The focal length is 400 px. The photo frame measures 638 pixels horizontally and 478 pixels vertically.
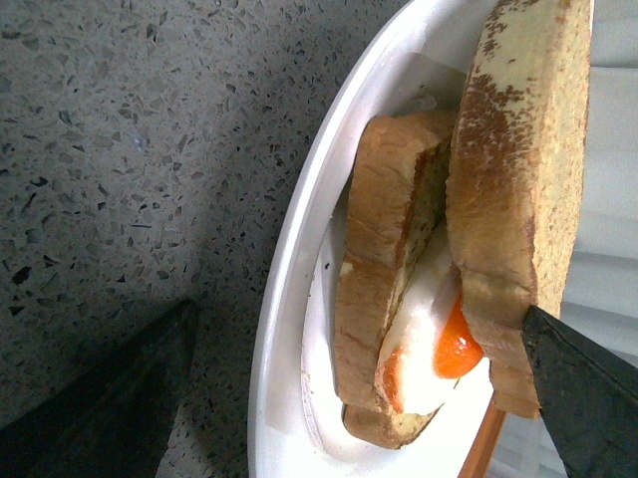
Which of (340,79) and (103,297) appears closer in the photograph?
(103,297)

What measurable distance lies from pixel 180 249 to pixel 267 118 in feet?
0.140

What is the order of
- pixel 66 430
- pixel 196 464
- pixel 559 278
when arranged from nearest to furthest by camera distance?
pixel 66 430 → pixel 196 464 → pixel 559 278

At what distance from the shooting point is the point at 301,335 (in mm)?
92

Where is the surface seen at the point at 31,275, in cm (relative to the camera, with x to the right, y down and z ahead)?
(-5.2, 0.5, 7.1)

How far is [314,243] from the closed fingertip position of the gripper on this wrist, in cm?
2.5

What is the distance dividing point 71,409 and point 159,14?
7.6cm

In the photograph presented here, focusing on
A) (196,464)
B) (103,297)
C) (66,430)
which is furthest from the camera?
(196,464)

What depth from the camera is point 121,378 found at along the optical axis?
7.1 centimetres

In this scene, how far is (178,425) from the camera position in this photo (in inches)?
4.08

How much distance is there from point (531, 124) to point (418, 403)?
10.3 centimetres

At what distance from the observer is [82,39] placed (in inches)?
2.78

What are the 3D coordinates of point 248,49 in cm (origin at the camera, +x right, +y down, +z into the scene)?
(-1.8, -4.9, 10.0)

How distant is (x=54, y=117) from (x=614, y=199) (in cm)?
60.7

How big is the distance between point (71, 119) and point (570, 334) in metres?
0.111

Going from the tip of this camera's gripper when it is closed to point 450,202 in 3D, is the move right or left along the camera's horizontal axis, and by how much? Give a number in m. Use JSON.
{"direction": "right", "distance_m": 0.020}

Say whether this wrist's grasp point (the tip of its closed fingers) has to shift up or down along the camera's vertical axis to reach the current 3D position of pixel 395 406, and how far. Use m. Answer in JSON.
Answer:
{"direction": "down", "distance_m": 0.034}

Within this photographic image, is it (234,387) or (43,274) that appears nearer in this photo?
(43,274)

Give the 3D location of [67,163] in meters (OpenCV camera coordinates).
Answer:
(-0.046, -0.015, 0.072)

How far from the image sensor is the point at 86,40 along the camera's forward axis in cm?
7.1

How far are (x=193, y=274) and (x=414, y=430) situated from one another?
0.403 feet

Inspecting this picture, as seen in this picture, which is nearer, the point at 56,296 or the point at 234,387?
the point at 56,296

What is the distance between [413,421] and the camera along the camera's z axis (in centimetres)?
16.5

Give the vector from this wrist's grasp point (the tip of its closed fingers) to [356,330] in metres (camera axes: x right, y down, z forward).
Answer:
(0.002, 0.009, 0.028)

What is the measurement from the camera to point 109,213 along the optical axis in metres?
0.080

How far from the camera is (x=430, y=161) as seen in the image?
9.9 centimetres

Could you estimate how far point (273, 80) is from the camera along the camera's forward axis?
0.353 ft
